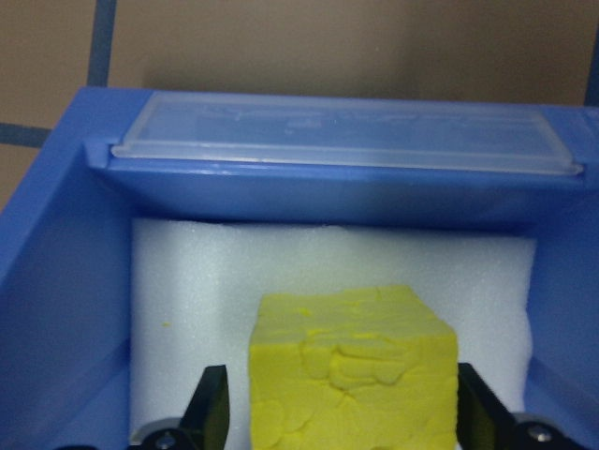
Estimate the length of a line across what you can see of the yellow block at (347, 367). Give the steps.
Actual size ≈ 5.9 cm
Edges: (248, 367), (457, 367)
Size in pixels = 457 − 248 = 209 px
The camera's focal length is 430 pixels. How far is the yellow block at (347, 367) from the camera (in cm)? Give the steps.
Depth = focal length × actual size / size in pixels = 430 × 5.9 / 209 = 12.1 cm
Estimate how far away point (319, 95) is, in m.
0.207
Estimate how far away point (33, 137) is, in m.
0.210
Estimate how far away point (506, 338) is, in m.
0.182
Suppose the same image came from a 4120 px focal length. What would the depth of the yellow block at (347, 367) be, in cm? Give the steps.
Depth = focal length × actual size / size in pixels = 4120 × 5.9 / 209 = 116.3 cm
